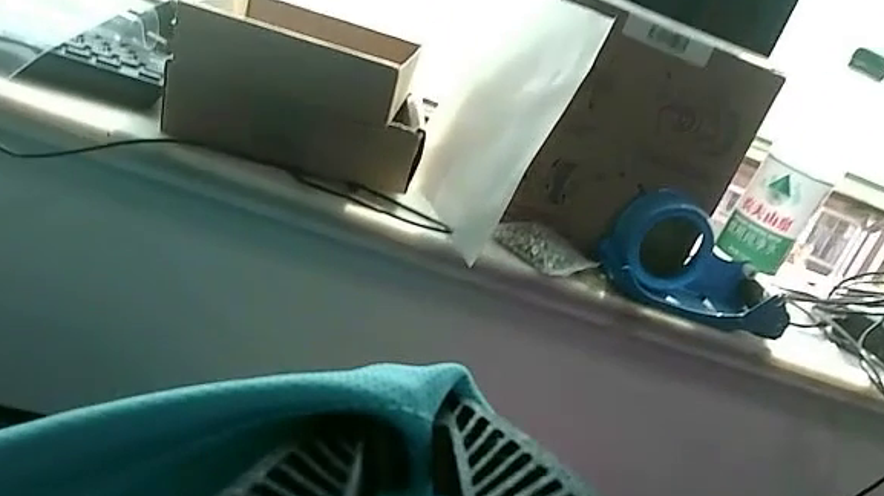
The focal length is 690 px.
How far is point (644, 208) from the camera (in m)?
0.576
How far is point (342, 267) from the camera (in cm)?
54.6
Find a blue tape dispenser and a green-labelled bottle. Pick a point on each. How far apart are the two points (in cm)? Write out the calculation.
Blue tape dispenser: pixel (688, 256), depth ≈ 60.8 cm
Green-labelled bottle: pixel (774, 218), depth ≈ 60.0 cm
Offset in the image plane ≈ 7.8 cm
Depth offset = 60.8 - 60.0 = 0.8 cm
Distance = √(offset in the image plane² + depth offset²) = √(7.8² + 0.8²) = 7.8 cm
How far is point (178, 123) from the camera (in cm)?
53.1
